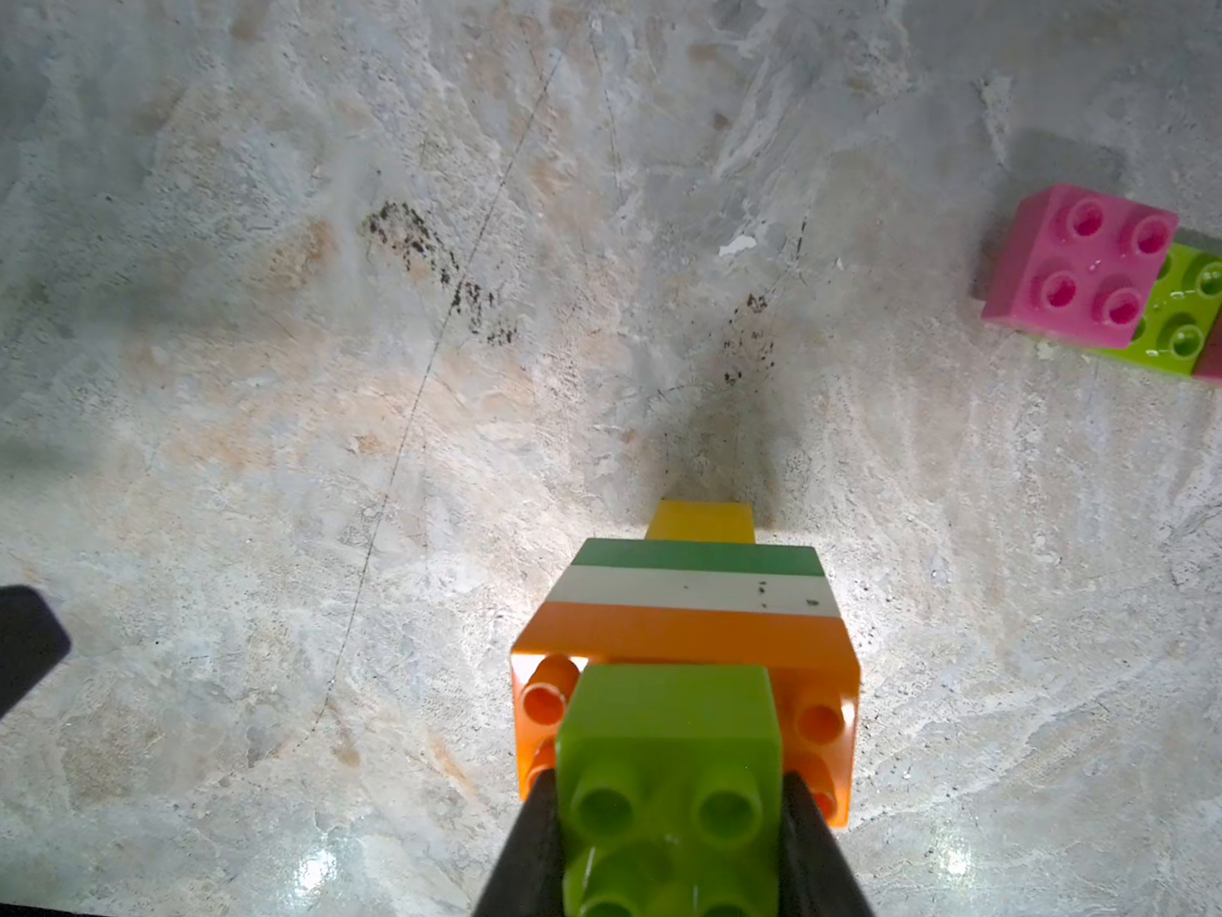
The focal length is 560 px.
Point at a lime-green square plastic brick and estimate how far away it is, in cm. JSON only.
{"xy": [666, 769], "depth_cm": 7.5}
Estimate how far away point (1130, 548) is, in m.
0.189
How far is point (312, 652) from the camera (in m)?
0.211
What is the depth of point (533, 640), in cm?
10.0
